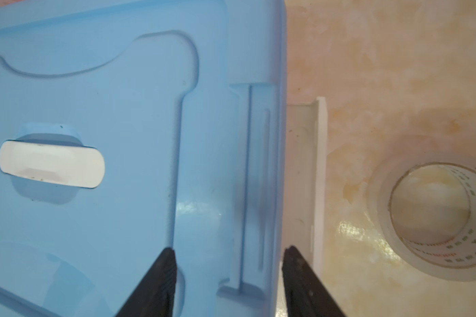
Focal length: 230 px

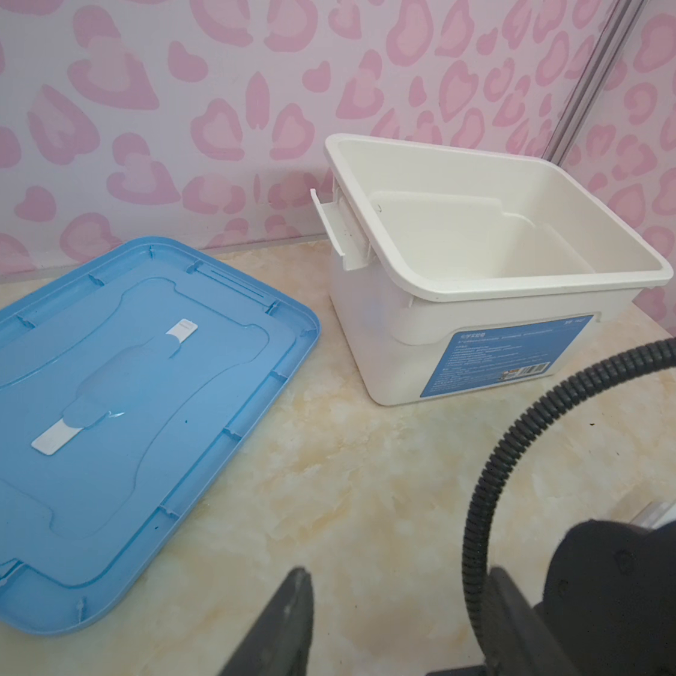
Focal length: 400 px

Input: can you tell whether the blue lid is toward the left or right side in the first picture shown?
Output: Left.
